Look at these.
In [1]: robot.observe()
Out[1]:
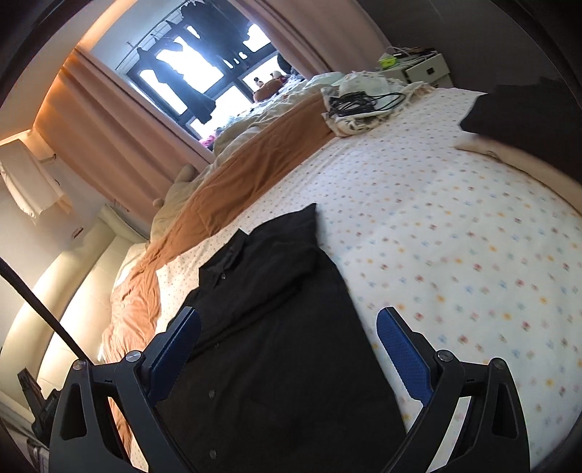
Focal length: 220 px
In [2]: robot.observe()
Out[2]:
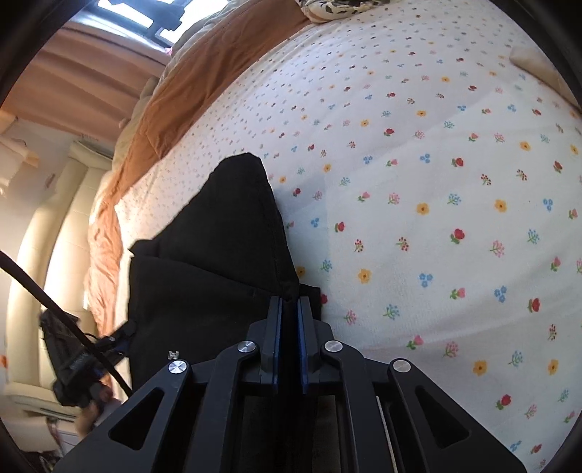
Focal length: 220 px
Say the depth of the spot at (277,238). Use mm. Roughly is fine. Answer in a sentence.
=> As far as I can tell, the spot at (277,238) is 149mm from the camera.
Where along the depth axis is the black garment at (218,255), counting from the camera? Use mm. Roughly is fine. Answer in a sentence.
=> Relative to the camera, the black garment at (218,255) sits at a depth of 163mm.
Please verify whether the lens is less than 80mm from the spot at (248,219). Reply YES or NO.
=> NO
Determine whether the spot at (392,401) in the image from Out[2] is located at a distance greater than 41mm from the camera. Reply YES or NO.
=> YES
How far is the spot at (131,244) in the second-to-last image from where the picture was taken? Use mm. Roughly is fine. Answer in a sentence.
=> The depth of the spot at (131,244) in the second-to-last image is 1525mm.
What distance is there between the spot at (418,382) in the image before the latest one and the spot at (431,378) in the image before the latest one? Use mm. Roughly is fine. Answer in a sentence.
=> The real-world distance between the spot at (418,382) in the image before the latest one and the spot at (431,378) in the image before the latest one is approximately 7mm.
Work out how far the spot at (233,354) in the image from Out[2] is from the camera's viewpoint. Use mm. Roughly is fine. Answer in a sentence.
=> Measured from the camera, the spot at (233,354) in the image from Out[2] is 75mm away.
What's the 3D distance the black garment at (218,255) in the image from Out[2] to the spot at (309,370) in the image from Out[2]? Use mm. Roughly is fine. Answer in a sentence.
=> The real-world distance between the black garment at (218,255) in the image from Out[2] and the spot at (309,370) in the image from Out[2] is approximately 115mm.
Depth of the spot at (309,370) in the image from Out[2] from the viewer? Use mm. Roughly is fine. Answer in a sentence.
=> The spot at (309,370) in the image from Out[2] appears at a camera distance of 72mm.
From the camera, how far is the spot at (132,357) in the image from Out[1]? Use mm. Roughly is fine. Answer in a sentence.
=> The camera depth at the spot at (132,357) in the image from Out[1] is 62mm.
